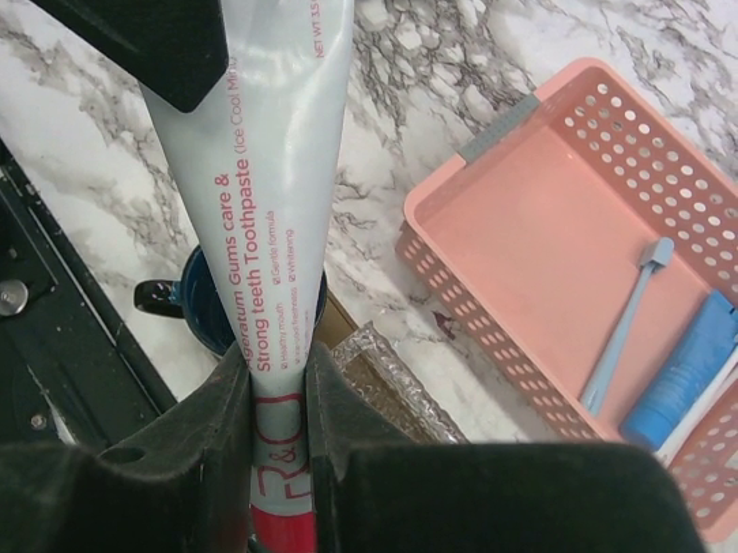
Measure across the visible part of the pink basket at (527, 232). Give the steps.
True size ≈ 21.4 cm
Edges: (482, 346), (697, 151)
Size in pixels = sqrt((697 - 482)^2 + (346 - 151)^2) = 290 px
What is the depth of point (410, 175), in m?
0.469
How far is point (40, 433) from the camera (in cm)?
40.1
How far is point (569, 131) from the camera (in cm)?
46.9
